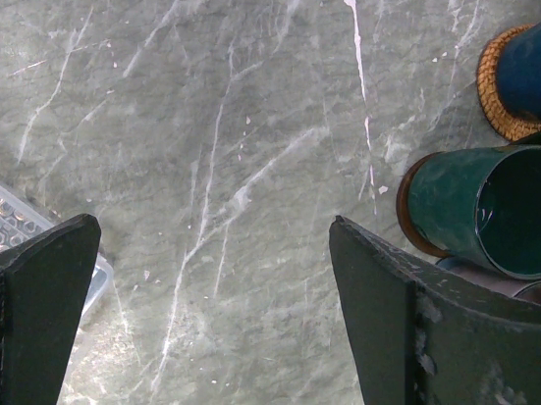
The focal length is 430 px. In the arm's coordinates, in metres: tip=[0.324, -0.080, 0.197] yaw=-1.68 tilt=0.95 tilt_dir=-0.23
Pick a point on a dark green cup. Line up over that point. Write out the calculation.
Dark green cup: pixel (497, 201)
Going straight down, the gripper lands at: (181, 205)
Gap right in the image ≈ 0.262 m
Gap up in the image ≈ 0.005 m
Image right, in the arm's axes = (cos(yaw), sin(yaw)) = (cos(-1.68), sin(-1.68)) = (-0.109, -0.994)
Image up, in the arm's axes = (-sin(yaw), cos(yaw)) = (0.994, -0.109)
Move = gap right × image right + gap up × image up = 0.262 × (-0.109, -0.994) + 0.005 × (0.994, -0.109) = (-0.024, -0.261) m
New position = tip + move = (0.324, -0.080) + (-0.024, -0.261) = (0.300, -0.341) m
Distance to move = √((-0.024)² + (-0.261)²) = 0.262 m
Lined up before the move (within 0.02 m)? 0.262 ≥ 0.02, so no
